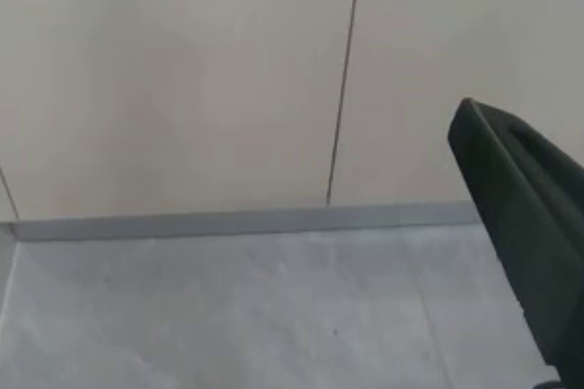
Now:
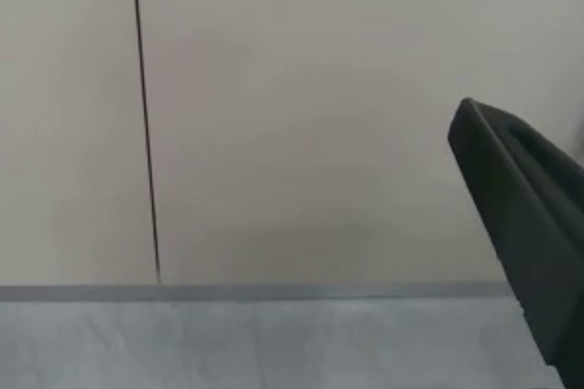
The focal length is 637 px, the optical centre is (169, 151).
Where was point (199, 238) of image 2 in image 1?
[371, 158]
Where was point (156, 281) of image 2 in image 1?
[325, 204]
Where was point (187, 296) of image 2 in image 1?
[336, 226]
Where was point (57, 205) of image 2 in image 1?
[253, 128]
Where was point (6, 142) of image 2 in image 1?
[222, 68]
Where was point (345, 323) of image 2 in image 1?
[484, 244]
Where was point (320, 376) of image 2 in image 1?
[470, 288]
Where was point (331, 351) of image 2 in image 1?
[476, 267]
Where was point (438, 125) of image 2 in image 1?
out of view
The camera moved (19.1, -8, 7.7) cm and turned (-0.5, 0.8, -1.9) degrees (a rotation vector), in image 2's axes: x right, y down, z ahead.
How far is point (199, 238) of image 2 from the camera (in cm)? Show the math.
Same point in image 1: (371, 158)
Lens distortion: small
With the camera's turn undone = (371, 158) rotated by (0.5, -0.8, 1.9) degrees = (361, 159)
Shift in x = 361 - 199 = 162 px
Pixels from centre = 361 - 169 = 192 px
Depth = (focal length * move right - pixels from centre * move ahead) / shift = (637 * 19.1 - 192 * 7.7) / 162 = (12166.7 - 1478.4) / 162 = 10688.3 / 162 = 66.0 cm
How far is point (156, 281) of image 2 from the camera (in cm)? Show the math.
Same point in image 1: (325, 204)
Lens distortion: small
With the camera's turn undone = (325, 204) rotated by (0.5, -0.8, 1.9) degrees = (314, 203)
Shift in x = 314 - 156 = 158 px
Pixels from centre = 314 - 169 = 145 px
Depth = (focal length * move right - pixels from centre * move ahead) / shift = (637 * 19.1 - 145 * 7.7) / 158 = (12166.7 - 1116.5) / 158 = 11050.2 / 158 = 69.9 cm
